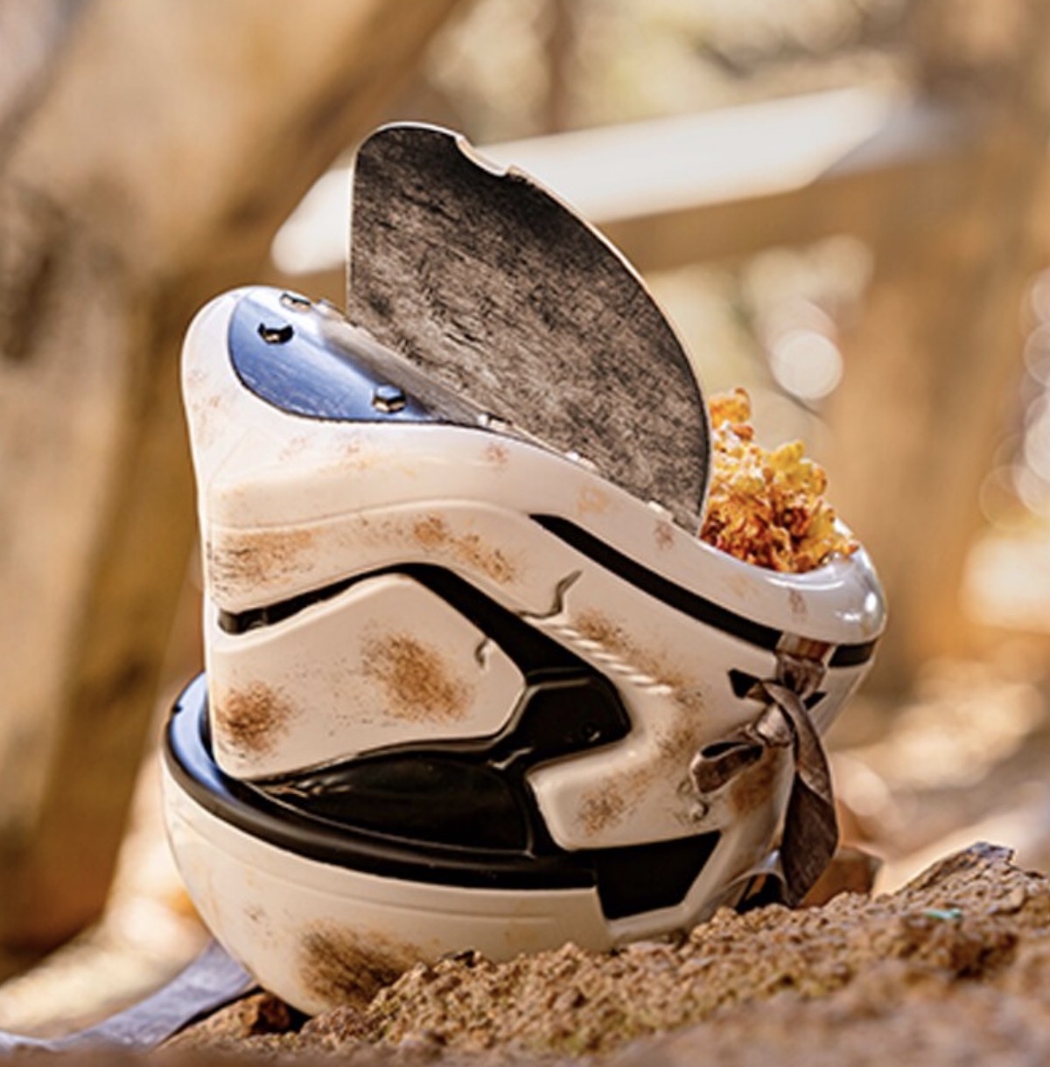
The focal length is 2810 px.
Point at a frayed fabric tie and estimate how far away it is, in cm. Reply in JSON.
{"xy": [805, 786], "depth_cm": 81.1}
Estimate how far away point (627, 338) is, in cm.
78.1
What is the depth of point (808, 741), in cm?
78.3
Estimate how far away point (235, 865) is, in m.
0.80
